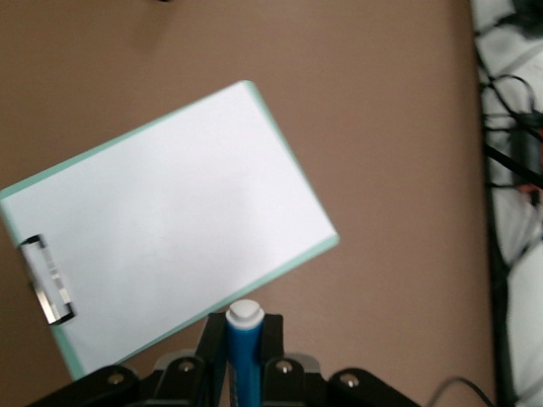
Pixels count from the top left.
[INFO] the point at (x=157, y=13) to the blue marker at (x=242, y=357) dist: 46cm.
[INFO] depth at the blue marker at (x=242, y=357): 15cm.
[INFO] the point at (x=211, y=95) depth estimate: 46cm.
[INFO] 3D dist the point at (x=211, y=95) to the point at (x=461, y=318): 38cm.
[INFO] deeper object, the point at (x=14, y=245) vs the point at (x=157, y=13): The point at (x=157, y=13).
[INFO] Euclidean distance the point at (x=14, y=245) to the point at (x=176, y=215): 17cm.
